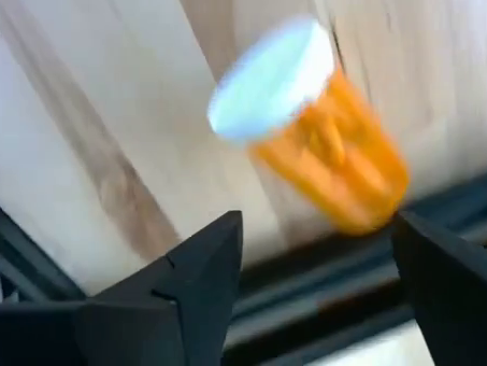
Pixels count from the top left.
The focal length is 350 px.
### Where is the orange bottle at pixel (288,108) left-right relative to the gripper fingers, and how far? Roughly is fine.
1 cm to the left

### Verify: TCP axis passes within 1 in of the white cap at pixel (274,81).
no

